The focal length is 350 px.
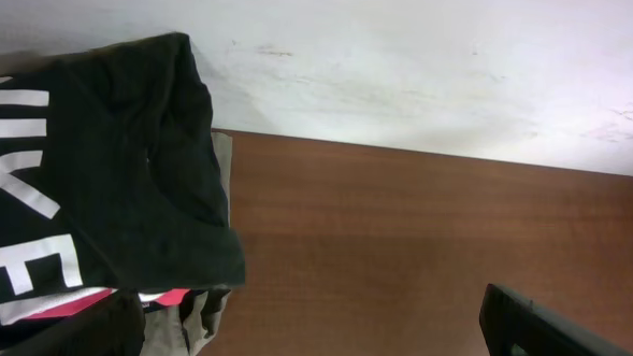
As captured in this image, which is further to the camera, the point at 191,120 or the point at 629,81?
the point at 629,81

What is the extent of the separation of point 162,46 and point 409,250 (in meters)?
0.418

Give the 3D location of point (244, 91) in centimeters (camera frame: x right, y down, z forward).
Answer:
(-8.7, -10.4, 42.3)

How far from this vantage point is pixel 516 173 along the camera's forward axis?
66.1 centimetres

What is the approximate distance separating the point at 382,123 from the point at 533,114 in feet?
0.727

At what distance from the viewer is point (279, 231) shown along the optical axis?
472 mm

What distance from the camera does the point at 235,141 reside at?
501 mm

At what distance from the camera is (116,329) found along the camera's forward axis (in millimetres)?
82

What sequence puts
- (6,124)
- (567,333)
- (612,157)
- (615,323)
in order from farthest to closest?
(612,157), (615,323), (6,124), (567,333)

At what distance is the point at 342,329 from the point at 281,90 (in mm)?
312

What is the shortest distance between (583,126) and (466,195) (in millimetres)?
204

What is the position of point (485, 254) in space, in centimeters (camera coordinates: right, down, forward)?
(27.5, 12.5, 56.7)

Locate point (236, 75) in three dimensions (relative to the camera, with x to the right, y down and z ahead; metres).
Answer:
(-0.090, -0.116, 0.395)

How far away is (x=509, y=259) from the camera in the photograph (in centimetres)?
57.9

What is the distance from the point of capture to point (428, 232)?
21.53 inches

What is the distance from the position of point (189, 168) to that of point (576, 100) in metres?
0.511

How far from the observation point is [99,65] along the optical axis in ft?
1.065

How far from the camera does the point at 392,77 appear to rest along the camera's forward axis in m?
0.413

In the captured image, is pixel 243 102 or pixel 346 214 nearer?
pixel 243 102

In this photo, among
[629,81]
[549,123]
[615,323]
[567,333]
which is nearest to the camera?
[567,333]

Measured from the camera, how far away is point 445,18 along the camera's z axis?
33.4 centimetres

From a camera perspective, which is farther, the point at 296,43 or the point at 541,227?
the point at 541,227

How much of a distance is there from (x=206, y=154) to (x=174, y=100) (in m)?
0.060
